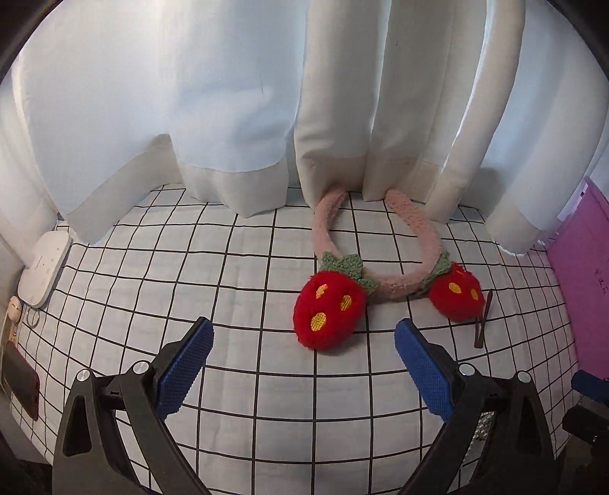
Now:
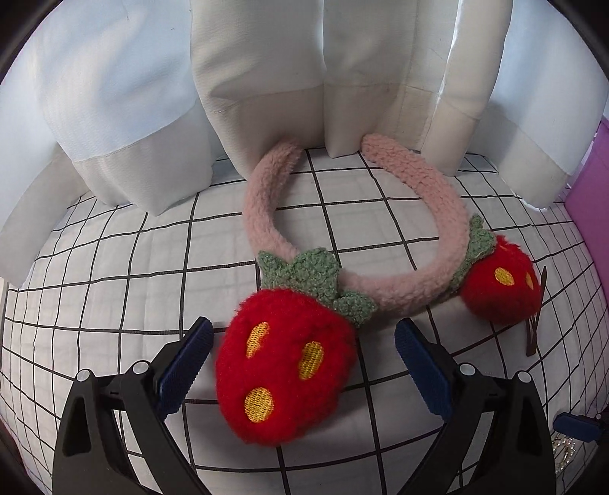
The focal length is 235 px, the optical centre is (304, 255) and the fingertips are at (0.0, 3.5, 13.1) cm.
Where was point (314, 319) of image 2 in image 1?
[348, 286]
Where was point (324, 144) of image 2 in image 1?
[361, 191]
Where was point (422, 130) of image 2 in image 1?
[428, 189]
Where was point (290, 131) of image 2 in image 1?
[342, 181]
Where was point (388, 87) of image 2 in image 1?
[408, 161]
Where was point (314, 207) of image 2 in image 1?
[350, 232]
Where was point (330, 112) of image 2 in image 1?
[369, 173]
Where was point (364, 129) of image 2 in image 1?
[388, 185]
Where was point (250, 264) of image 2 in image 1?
[311, 259]
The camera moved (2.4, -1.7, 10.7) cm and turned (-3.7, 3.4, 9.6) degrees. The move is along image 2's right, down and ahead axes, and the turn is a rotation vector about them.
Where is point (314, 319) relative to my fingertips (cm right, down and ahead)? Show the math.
Match in image 1: (348, 286)
Lens distortion: small
With the camera's turn undone = (348, 286) rotated by (3.7, -3.4, -9.6) degrees = (337, 264)
Disparity in y = 264 − 319 = -55 px
Pixels from centre = 264 − 255 = 9 px
Depth = (focal length × move down − pixels from centre × move ahead) / disparity = (235 × (-1.7) − 9 × 10.7) / (-55) = (-399.5 − 96.3) / (-55) = -495.8 / (-55) = 9.0 cm
Right of the camera = (x − centre x) × depth / focal length = (314 − 304) × 9.0 / 235 = 0.4 cm
Down from the camera = (y − centre y) × depth / focal length = (319 − 255) × 9.0 / 235 = 2.5 cm
From the fingertips = (right, down, depth) − fingertips = (0.4, 2.5, 9.0) − (0.0, 3.5, 13.1) = (0.4, -1.0, -4.1) cm
Is that point where the fingertips would close? no
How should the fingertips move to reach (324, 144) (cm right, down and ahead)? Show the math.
Match in image 1: (361, 191)
Lens distortion: too large to triangulate
Estimated depth ≈ 19.5 cm
Right of the camera ≈ 1.8 cm
Down from the camera ≈ -10.0 cm
From the fingertips = (right, down, depth) − fingertips = (1.8, -10.0, 19.5) − (0.0, 3.5, 13.1) = (1.8, -13.5, 6.4) cm
Is that point where the fingertips would close? no
